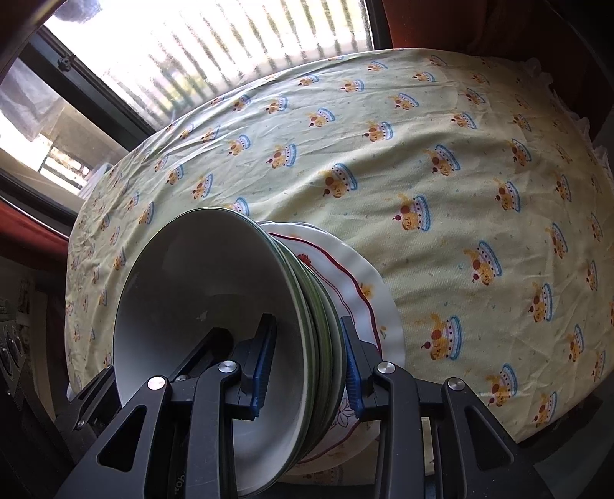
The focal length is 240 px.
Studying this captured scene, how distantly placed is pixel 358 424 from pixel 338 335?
7.8 centimetres

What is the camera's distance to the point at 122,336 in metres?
0.105

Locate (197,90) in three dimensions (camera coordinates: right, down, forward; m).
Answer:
(-0.301, -0.483, 0.481)

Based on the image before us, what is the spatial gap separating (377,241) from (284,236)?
85mm

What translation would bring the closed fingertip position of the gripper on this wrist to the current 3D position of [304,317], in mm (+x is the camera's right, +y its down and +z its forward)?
(-1, -18, -52)

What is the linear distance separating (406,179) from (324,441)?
0.233 meters

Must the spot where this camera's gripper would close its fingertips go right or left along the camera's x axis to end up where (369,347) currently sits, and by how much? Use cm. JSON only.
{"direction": "right", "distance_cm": 2.6}

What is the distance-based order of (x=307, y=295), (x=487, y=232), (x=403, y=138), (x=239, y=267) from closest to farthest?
(x=307, y=295) < (x=239, y=267) < (x=487, y=232) < (x=403, y=138)

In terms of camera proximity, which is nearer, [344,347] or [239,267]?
[344,347]

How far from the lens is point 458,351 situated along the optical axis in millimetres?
154

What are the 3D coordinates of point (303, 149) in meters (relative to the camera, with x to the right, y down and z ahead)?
(-0.002, -0.131, 0.252)

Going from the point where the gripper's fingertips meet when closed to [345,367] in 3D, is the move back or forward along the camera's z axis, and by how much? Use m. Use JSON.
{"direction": "back", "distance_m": 0.041}

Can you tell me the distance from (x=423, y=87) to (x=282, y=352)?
365mm

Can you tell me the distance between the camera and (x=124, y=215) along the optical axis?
1.112 ft

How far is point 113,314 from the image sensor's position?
0.915ft

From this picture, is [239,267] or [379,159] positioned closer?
[239,267]

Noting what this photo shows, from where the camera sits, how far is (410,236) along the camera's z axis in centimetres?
19.1

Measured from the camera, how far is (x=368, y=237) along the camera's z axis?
0.663 feet

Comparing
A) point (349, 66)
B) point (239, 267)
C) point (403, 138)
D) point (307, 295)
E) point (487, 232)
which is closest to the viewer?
point (307, 295)

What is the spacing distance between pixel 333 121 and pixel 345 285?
0.218 m

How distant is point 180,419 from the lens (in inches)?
2.50

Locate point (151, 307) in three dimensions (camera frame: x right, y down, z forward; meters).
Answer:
(-0.095, 0.027, 0.122)

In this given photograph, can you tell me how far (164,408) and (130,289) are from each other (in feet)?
0.280

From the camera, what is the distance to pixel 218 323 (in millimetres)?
141

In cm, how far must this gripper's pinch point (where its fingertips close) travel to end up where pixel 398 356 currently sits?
6.2

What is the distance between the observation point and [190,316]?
0.138 m

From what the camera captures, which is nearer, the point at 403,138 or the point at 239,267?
the point at 239,267
